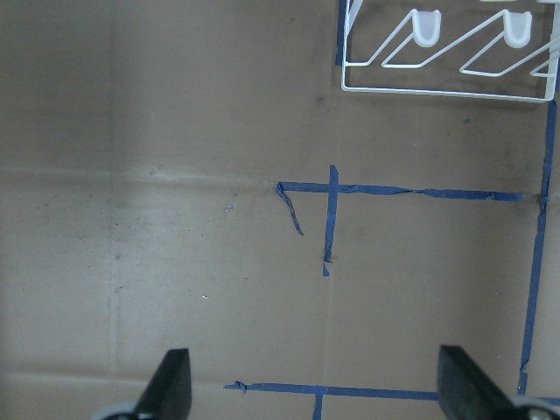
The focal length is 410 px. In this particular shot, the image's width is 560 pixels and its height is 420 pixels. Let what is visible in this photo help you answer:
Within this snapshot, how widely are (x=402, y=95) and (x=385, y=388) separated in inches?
13.40

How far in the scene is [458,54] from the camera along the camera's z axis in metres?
0.446

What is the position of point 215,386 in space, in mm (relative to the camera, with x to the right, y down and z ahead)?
(-79, 211, 488)

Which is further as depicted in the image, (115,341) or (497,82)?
(115,341)

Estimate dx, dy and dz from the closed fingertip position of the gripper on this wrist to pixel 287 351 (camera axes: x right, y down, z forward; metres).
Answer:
(-0.005, 0.110, 0.322)

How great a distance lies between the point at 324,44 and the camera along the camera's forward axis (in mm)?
448

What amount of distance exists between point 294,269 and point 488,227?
0.744ft

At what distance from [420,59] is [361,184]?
0.149m

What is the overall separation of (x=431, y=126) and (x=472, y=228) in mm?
126

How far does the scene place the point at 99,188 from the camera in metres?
0.468

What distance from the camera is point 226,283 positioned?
0.475 meters

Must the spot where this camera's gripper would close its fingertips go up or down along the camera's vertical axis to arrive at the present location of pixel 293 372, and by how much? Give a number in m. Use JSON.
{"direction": "down", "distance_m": 0.135}

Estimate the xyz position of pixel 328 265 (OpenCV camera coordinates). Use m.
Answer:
(0.054, 0.064, 0.471)

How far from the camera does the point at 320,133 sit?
45.8 cm

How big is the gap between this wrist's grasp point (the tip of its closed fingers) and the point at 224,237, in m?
0.321

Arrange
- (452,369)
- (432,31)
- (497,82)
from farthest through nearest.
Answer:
(497,82) → (432,31) → (452,369)

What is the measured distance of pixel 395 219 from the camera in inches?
18.31

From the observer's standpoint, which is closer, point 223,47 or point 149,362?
point 223,47

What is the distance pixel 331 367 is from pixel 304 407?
5.9cm

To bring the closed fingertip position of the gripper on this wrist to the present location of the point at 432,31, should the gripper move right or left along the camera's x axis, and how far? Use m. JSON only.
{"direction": "right", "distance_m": 0.095}

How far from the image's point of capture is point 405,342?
47.8 cm

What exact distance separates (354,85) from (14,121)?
0.388m

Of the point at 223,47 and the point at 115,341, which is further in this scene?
the point at 115,341

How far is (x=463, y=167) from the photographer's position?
0.458m

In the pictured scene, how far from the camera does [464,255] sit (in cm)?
46.7

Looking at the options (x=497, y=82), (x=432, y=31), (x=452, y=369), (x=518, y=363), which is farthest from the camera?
(x=518, y=363)

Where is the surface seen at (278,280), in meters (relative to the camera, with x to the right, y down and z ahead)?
(-0.004, 0.082, 0.474)
